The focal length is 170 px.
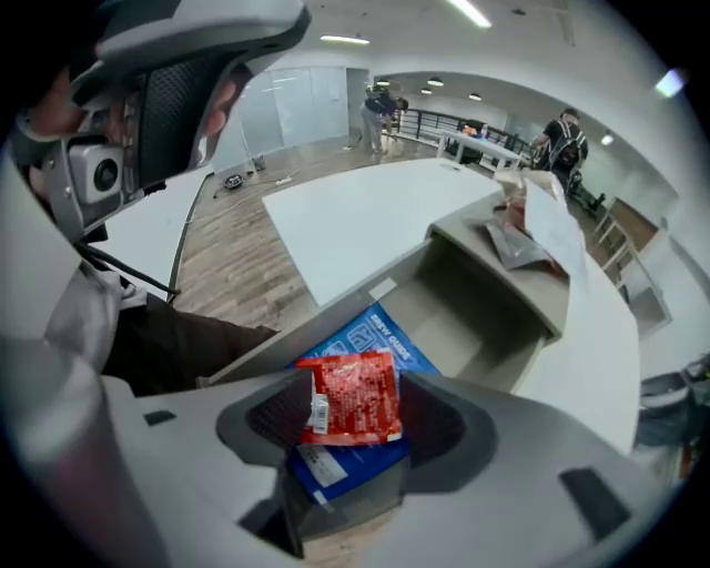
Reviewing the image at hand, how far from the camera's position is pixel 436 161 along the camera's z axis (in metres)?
0.42

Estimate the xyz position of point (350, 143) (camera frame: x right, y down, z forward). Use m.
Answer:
(-0.174, -3.644, 3.459)

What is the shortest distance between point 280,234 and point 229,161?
5122 millimetres

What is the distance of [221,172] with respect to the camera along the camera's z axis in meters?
2.95

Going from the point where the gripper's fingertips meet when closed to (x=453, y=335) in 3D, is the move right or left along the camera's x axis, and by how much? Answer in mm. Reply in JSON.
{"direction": "right", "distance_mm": 87}

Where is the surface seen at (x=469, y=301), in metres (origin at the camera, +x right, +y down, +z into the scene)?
(0.105, 0.012, 0.139)

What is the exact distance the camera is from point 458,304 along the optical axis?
5.46 inches

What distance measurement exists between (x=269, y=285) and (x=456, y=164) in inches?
47.87

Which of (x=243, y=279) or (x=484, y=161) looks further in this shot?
(x=484, y=161)

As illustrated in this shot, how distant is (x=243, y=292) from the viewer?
1.07m

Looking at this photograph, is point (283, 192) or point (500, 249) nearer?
point (500, 249)

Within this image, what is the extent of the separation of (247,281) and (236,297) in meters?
0.15

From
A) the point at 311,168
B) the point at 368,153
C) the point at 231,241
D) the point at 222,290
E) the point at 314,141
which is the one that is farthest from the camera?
the point at 314,141

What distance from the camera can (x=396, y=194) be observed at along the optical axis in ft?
0.89

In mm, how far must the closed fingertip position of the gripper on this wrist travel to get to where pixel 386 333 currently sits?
37

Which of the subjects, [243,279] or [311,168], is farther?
[311,168]

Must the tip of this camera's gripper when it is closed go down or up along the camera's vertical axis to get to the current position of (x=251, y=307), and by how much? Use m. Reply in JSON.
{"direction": "down", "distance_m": 0.079}

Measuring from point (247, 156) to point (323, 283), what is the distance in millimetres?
5281

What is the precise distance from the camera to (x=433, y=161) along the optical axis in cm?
41.7

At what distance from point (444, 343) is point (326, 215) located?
219 millimetres

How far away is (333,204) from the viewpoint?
252 millimetres

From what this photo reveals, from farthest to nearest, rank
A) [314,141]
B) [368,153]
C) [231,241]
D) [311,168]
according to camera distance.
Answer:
1. [314,141]
2. [368,153]
3. [311,168]
4. [231,241]

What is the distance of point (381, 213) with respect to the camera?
0.23 m

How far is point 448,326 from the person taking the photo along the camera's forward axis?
5.14 inches

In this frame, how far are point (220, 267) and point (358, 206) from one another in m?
1.51

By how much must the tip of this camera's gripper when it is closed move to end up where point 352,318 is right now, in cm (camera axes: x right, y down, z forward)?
(0.3, -2.9, 2.0)

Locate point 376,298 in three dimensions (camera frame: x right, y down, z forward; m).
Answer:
(0.015, 0.009, 0.130)
